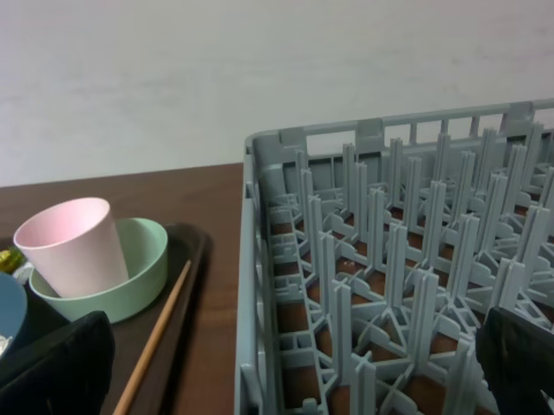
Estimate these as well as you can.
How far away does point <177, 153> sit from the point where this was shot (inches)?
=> 24 inches.
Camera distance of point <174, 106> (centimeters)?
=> 58 centimeters.
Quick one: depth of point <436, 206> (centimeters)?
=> 33 centimeters.
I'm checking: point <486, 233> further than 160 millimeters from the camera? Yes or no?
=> Yes.
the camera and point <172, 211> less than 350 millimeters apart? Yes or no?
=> No.
